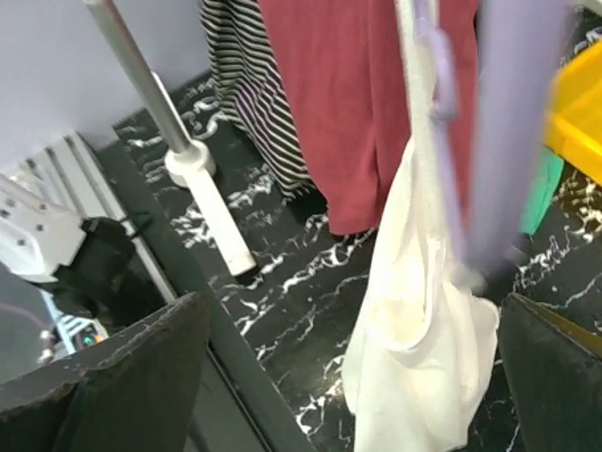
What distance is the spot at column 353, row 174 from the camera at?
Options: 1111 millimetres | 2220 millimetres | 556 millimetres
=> 556 millimetres
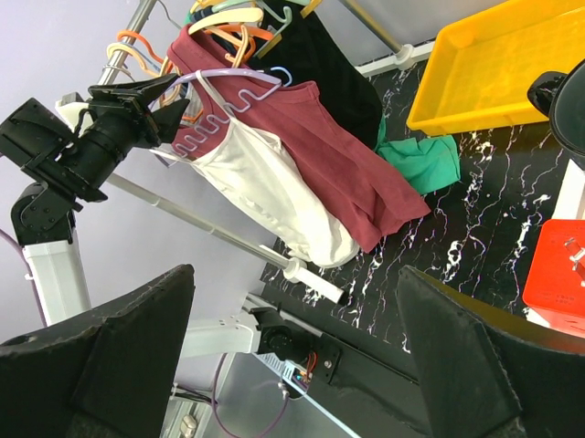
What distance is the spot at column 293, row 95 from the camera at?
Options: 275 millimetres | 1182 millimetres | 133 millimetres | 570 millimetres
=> 570 millimetres
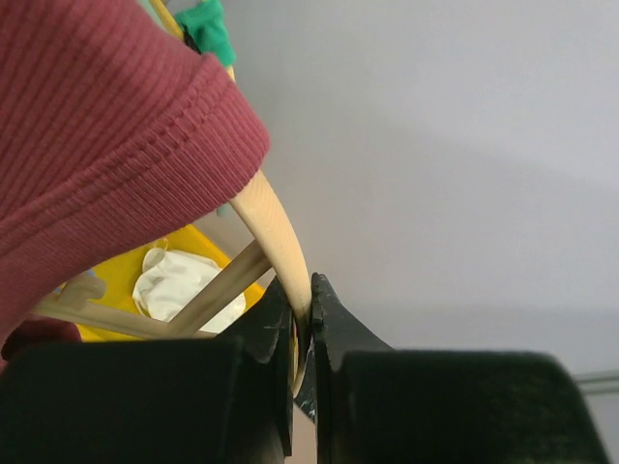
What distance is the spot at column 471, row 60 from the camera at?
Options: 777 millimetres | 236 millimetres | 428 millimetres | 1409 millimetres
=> 428 millimetres
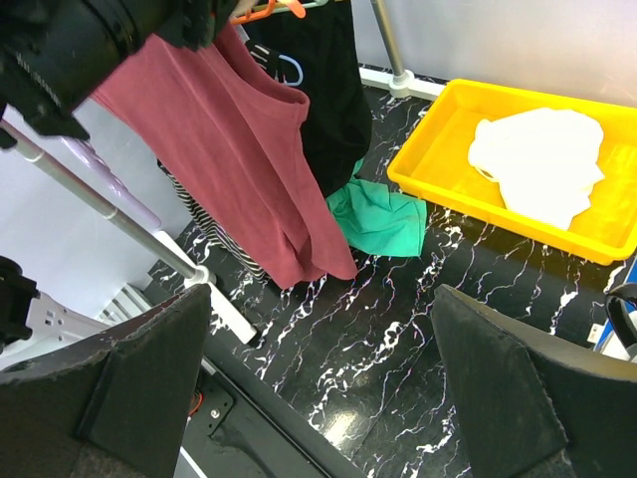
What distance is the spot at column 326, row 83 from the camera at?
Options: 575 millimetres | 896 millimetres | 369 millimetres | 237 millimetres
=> 575 millimetres
